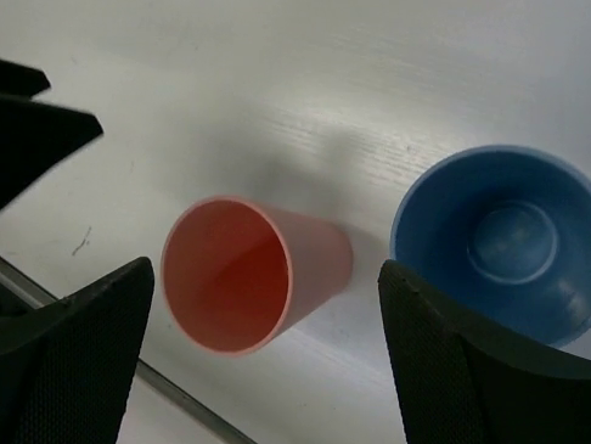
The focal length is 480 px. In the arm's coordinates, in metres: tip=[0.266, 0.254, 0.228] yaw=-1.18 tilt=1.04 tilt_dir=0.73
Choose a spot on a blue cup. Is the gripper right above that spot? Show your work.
Blue cup: at (504, 226)
Spot straight below the gripper: (425, 256)
Error right in the picture ≈ 0.050 m
Error up in the picture ≈ 0.019 m
Picture right, in the arm's axes = (cos(yaw), sin(yaw)) = (cos(-1.18), sin(-1.18)) = (0.381, -0.925)
Picture up, in the arm's axes = (-sin(yaw), cos(yaw)) = (0.925, 0.381)
Move = error right * picture right + error up * picture up = 0.050 * (0.381, -0.925) + 0.019 * (0.925, 0.381) = (0.037, -0.039) m
Goal = tip + move = (0.266, 0.254) + (0.037, -0.039) = (0.303, 0.215) m
Length of the move = sqrt(0.037^2 + (-0.039)^2) = 0.054 m
Lined up (within 0.02 m)? 0.054 >= 0.02, so no
